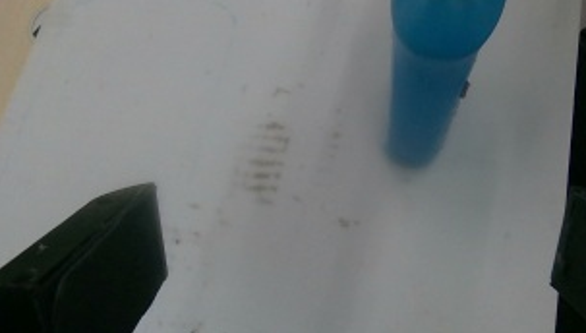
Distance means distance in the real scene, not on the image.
* **Distance (the spot at pixel <554, 299>, the spot at pixel <277, 167>):** 0.232m.
* **the spot at pixel <536, 45> depth (from camera):** 0.351m.
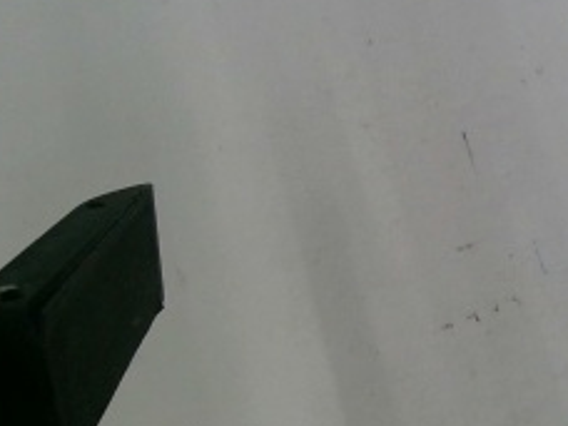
* **Distance (the spot at pixel <472, 374>, the spot at pixel <554, 387>):** 0.033m.
* **the spot at pixel <275, 193> depth (from camera):** 0.215m.
